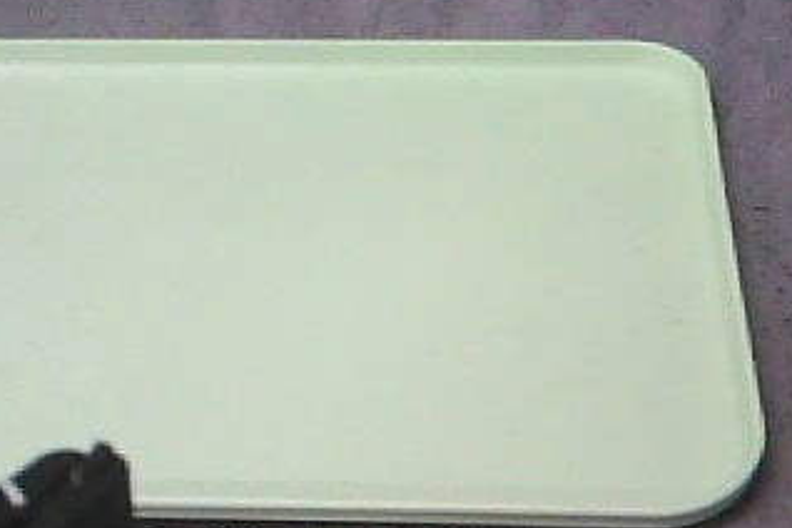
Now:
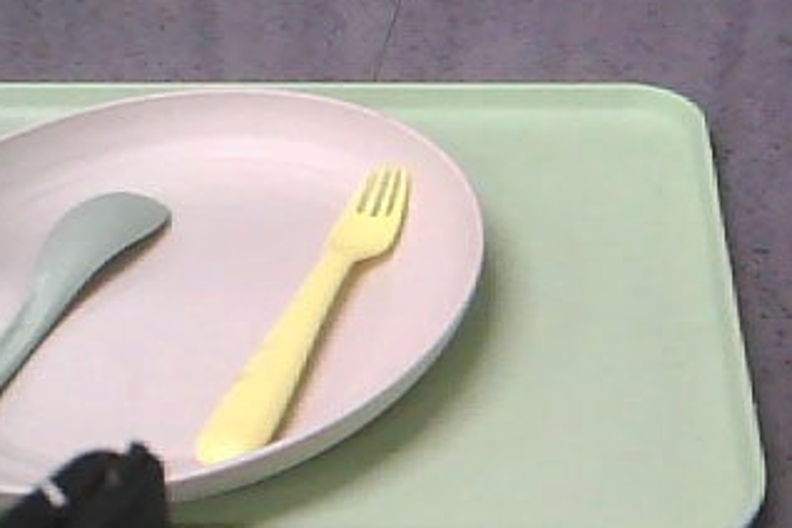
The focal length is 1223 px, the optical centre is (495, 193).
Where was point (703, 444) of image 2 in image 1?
[702, 401]
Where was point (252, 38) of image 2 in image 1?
out of view
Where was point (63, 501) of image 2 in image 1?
on the gripper
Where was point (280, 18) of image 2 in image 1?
out of view
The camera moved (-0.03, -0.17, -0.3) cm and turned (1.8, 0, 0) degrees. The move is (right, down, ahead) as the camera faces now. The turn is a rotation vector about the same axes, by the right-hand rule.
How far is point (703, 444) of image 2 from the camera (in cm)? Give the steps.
In image 1: (702, 401)
Lens distortion: small
With the camera's turn undone = (702, 401) rotated by (-1.8, 0, 0) degrees = (703, 441)
Disparity in y = 441 - 444 = -3 px, too small to triangulate
Estimated depth: about 38.5 cm
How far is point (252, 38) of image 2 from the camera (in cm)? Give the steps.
In image 1: out of view, so can't triangulate
Estimated depth: about 64.1 cm
